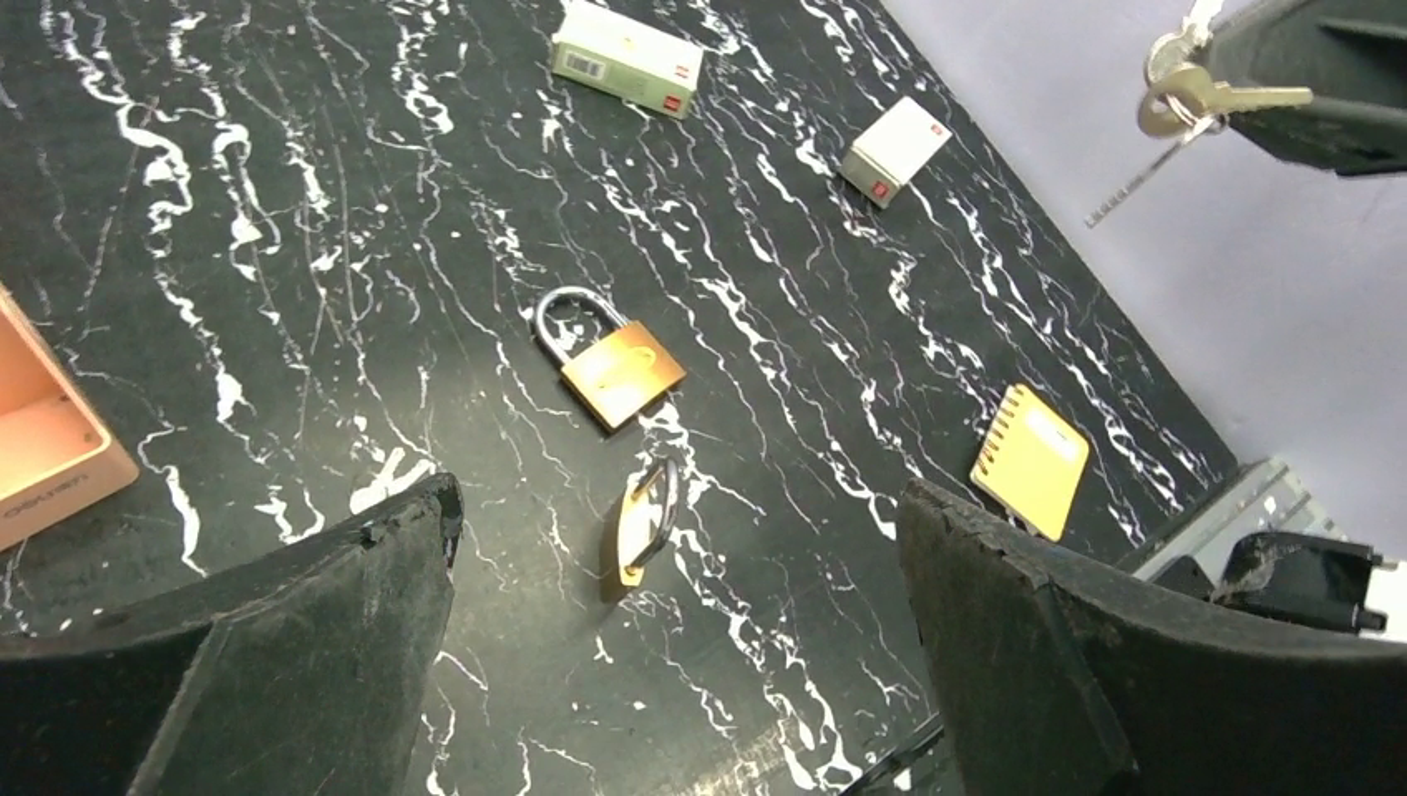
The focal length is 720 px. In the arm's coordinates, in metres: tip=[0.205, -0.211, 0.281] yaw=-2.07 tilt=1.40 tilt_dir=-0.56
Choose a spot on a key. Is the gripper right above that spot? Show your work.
Key: at (1188, 93)
Where the gripper would land: (507, 675)
Error right in the image ≈ 0.124 m
Error up in the image ≈ 0.111 m
Image right, in the arm's axes = (cos(yaw), sin(yaw)) = (cos(-2.07), sin(-2.07)) = (-0.479, -0.878)
Image up, in the arm's axes = (-sin(yaw), cos(yaw)) = (0.878, -0.479)
Move = error right × image right + error up × image up = 0.124 × (-0.479, -0.878) + 0.111 × (0.878, -0.479) = (0.038, -0.162) m
Goal = tip + move = (0.205, -0.211) + (0.038, -0.162) = (0.243, -0.373) m
Length of the move = √(0.038² + (-0.162)²) = 0.166 m
Lined up (within 0.02 m)? 0.166 ≥ 0.02, so no
